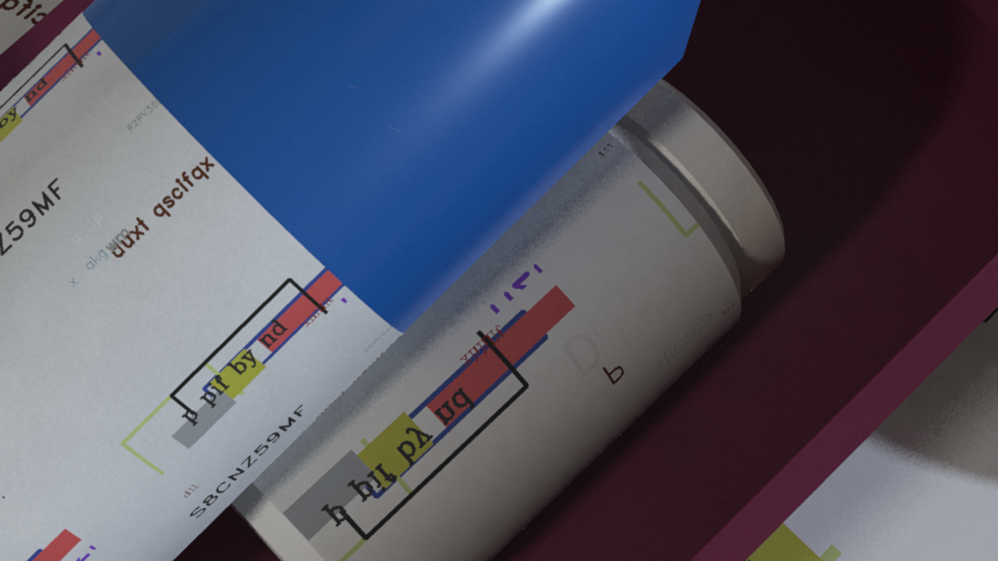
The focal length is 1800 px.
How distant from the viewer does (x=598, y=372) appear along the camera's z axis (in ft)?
1.29

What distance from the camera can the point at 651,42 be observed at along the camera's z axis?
33.3cm

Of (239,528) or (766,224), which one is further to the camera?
(239,528)

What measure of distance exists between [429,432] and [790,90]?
159 millimetres

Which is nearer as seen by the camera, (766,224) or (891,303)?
(766,224)

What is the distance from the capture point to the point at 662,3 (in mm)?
328

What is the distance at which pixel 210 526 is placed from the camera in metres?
0.45

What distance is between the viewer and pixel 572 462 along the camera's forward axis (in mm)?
403

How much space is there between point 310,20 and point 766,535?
124 mm

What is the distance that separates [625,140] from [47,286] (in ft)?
0.47

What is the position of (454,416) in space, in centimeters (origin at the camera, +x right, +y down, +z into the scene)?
(-0.9, 2.9, 38.2)

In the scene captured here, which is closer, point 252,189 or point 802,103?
point 252,189

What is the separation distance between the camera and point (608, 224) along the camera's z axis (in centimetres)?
39.2

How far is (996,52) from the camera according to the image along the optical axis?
483mm

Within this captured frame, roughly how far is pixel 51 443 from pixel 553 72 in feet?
0.36

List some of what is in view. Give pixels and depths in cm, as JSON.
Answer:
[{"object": "jar", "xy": [532, 353], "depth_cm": 38.7}]

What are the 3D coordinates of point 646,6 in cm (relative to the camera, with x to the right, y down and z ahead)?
(2.7, -5.0, 32.6)

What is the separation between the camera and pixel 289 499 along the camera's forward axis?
37.5 cm
